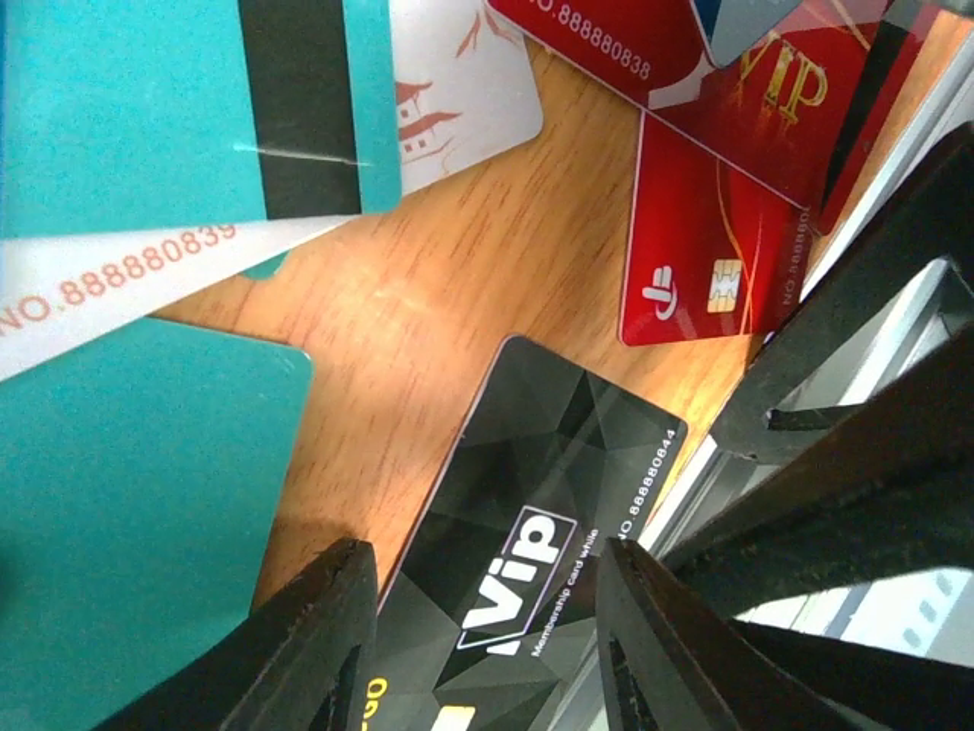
If the two vertical halves of the frame changed places, would the teal card located at (x=146, y=445) be found to the right of the centre line? yes
If x runs from the photo's left edge rightward, is the red card located at (x=719, y=244)'s x minus the teal card located at (x=146, y=445)'s x positive? yes
Turn this picture upside down. Is the black VIP card located at (x=559, y=463) then on the left or right of the red card located at (x=719, y=244)? right
With one ping from a sonar on the camera, would it pick up the echo off the black VIP card located at (x=559, y=463) after the one off the teal card located at (x=146, y=445)? yes
